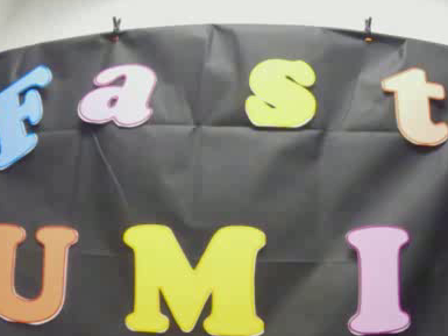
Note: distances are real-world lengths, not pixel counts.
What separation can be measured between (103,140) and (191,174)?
29.8cm

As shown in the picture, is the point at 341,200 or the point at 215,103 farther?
the point at 215,103

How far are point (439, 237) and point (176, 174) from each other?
0.706 meters

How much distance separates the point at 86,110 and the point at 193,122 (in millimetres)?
354

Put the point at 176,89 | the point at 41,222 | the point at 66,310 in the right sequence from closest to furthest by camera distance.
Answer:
1. the point at 66,310
2. the point at 41,222
3. the point at 176,89

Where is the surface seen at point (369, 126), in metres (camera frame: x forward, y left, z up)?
(0.972, -0.388, 0.145)

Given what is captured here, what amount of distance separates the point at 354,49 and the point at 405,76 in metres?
0.190

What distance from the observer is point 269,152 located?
97.7 cm

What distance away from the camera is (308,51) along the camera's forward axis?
1.100 m

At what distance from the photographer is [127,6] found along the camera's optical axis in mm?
1287

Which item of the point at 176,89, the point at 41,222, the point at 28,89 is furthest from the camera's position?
the point at 28,89

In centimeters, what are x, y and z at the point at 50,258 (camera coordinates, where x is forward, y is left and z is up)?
(92.9, 48.7, -25.6)

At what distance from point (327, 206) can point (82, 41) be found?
1083 millimetres

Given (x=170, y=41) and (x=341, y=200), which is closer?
(x=341, y=200)

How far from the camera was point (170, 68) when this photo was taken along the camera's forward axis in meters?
1.128

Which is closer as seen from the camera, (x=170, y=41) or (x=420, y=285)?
(x=420, y=285)

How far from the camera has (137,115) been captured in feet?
3.517

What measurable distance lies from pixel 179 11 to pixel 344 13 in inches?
21.95

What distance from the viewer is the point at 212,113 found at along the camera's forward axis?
3.417 feet

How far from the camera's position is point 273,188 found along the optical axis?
3.095 feet

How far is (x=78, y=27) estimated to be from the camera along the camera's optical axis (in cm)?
129.0

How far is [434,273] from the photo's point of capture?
79.9 cm

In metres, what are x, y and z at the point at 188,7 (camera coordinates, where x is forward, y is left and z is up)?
(1.233, 0.145, 0.675)
